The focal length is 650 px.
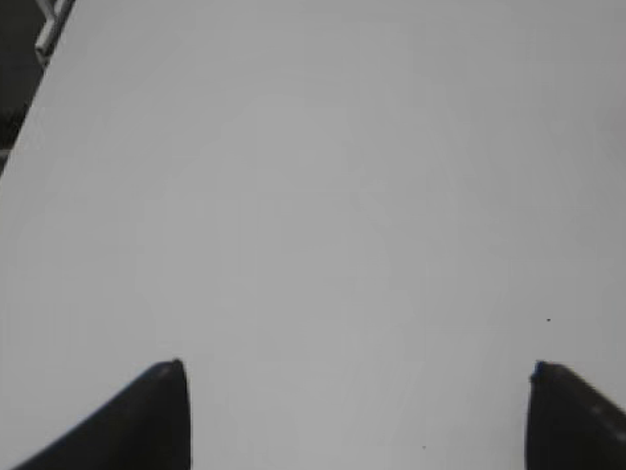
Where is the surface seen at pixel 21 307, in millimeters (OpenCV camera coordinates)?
(-175, 44, 404)

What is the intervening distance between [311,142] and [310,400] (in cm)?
18.3

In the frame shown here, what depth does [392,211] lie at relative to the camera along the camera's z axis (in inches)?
16.29

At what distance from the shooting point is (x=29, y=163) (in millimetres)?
467

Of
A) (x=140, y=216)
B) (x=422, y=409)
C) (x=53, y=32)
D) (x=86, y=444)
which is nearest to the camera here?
(x=86, y=444)

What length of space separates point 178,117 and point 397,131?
0.160m

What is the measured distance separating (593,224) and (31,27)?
5.605 ft

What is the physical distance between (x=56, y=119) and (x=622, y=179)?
0.396m

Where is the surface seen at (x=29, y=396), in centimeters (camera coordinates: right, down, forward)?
(-15.7, 9.0, 37.3)

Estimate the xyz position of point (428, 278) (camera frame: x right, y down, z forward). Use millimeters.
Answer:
(69, 26, 385)

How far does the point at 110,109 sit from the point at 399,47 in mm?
220

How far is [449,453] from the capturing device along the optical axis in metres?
0.330

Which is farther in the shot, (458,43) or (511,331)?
(458,43)

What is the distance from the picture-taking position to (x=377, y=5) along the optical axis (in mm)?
521

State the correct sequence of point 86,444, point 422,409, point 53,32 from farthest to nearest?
point 53,32 → point 422,409 → point 86,444

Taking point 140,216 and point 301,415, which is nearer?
point 301,415

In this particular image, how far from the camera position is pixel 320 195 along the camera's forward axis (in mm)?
426

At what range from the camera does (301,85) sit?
482 millimetres

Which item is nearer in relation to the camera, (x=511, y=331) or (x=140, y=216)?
(x=511, y=331)

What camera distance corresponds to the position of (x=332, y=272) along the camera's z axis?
15.51 inches

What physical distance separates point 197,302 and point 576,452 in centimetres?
31.8

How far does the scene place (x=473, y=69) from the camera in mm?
473

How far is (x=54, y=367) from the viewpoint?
0.381 m
